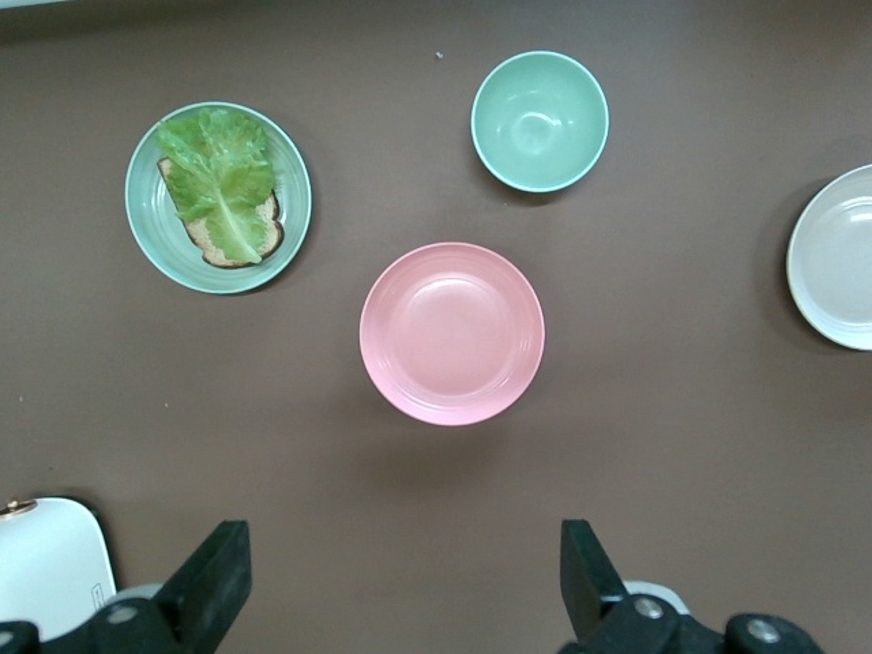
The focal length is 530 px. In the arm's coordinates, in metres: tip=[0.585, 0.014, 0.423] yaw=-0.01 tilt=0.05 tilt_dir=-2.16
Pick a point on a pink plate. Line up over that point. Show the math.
Pink plate: at (453, 334)
Spot straight below the gripper: (441, 340)
Offset right in the image ~ 0.013 m
Offset up in the image ~ 0.006 m
Image right, in the arm's axes = (cos(yaw), sin(yaw)) = (cos(-0.01), sin(-0.01)) = (1.000, -0.010)
Image up, in the arm's axes = (-sin(yaw), cos(yaw)) = (0.010, 1.000)
Move = offset right * image right + offset up * image up = 0.013 * (1.000, -0.010) + 0.006 * (0.010, 1.000) = (0.013, 0.006) m
New position = tip + move = (0.585, 0.014) + (0.013, 0.006) = (0.598, 0.020) m
Distance to move = sqrt(0.013**2 + 0.006**2) = 0.014 m
Lined up already (within 0.02 m)? 0.014 < 0.02, so yes
